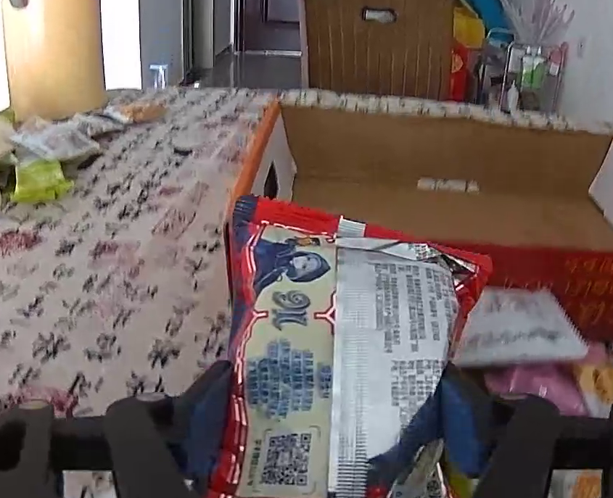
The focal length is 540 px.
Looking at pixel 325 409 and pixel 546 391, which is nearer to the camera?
pixel 325 409

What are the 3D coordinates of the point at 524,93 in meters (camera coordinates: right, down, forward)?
(0.880, -0.631, 2.019)

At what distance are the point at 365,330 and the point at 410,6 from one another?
1246mm

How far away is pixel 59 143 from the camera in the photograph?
1.566 ft

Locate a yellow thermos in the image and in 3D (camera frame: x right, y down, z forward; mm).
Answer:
(51, 1), at (-315, -299, 562)

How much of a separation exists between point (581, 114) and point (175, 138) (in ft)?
5.60

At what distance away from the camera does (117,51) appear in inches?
103.53

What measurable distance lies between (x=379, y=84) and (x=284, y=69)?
9.733 ft

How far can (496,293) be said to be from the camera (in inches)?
10.28

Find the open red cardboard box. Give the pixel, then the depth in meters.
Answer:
(563,262), 0.264 meters

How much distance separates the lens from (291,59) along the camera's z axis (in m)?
4.29

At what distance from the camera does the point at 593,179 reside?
1.544 feet

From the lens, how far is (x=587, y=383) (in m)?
0.22

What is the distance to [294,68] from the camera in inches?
158.83

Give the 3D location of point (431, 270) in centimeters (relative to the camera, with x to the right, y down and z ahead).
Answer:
(3.6, 0.6, 15.6)

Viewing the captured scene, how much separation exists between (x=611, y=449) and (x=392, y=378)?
6.5 centimetres

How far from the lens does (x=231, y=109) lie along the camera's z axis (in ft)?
2.23

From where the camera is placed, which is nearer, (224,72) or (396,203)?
(396,203)

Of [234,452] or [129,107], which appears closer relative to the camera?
[234,452]
